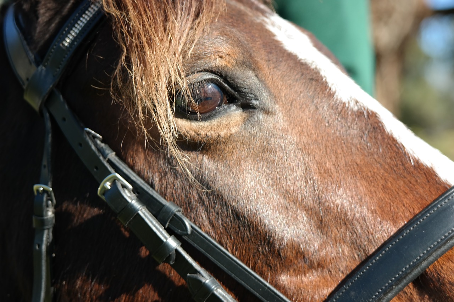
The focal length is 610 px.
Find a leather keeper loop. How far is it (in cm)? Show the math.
Position in the image: (167, 250)
Opposite edges: (157, 261), (176, 239)
Span in the image = √((176 − 157)² + (261 − 239)²) = 29 px
Actual span ≈ 2.2 cm
Depth = focal length × actual span ÷ span in the image = 610 × 2.2 ÷ 29 = 46.3 cm
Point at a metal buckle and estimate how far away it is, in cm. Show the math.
Position in the image: (109, 182)
Opposite edges: (97, 189), (124, 179)
Span in the image = √((124 − 97)² + (189 − 179)²) = 29 px
Actual span ≈ 2.2 cm
Depth = focal length × actual span ÷ span in the image = 610 × 2.2 ÷ 29 = 46.3 cm
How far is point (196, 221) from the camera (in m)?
0.47
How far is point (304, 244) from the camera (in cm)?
45.4
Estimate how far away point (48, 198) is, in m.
0.49
